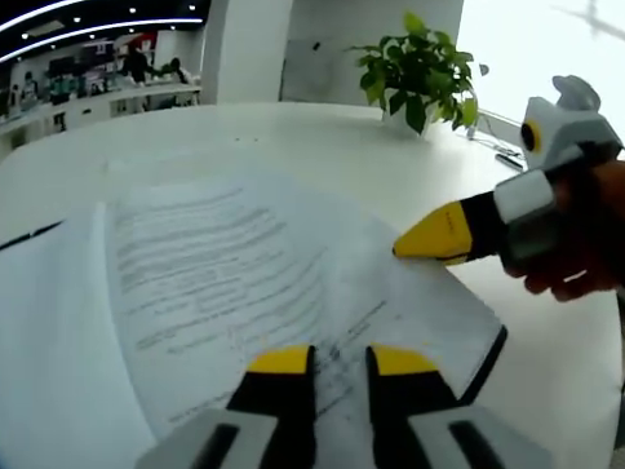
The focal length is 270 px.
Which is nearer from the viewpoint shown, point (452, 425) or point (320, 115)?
point (452, 425)

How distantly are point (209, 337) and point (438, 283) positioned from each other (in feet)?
0.437

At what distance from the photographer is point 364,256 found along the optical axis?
0.607ft

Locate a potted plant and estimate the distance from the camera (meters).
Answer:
(417, 66), 0.577 meters

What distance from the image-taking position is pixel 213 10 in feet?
6.647

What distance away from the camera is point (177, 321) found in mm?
127

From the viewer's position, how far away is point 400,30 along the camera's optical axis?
2037mm

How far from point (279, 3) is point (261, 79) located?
895mm

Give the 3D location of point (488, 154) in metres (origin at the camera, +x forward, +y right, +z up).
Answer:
(0.721, 0.569, 0.258)

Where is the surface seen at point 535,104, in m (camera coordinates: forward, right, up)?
(0.130, 0.160, 0.094)

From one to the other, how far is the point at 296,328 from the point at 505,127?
2.314m

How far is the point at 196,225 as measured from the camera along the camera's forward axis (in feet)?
0.668

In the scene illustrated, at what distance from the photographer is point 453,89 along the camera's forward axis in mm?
545

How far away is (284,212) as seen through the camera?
239 mm

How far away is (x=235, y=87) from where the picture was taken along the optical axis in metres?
2.368

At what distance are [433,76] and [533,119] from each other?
47.9cm

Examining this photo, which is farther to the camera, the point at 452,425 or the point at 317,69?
the point at 317,69

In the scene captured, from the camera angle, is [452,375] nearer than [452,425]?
No
